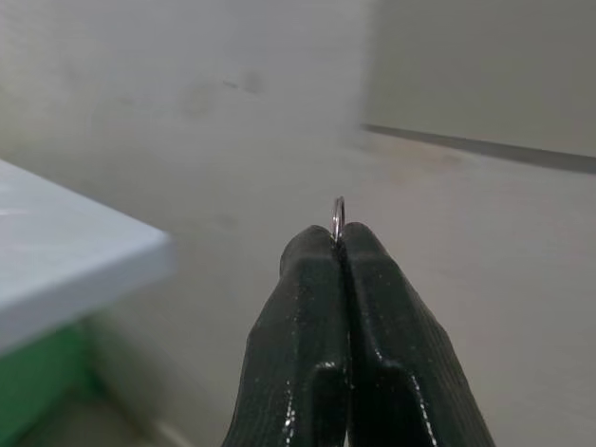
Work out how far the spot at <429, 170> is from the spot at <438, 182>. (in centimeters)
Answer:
Around 1.4cm.
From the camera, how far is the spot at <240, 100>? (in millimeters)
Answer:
Its depth is about 451mm.
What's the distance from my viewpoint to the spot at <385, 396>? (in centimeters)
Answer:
Its depth is about 5.8cm.
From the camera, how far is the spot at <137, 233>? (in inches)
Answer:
Close to 16.6in.
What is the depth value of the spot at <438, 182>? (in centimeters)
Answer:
Looks like 34.3cm.
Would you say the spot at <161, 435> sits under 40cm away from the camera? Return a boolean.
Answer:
False
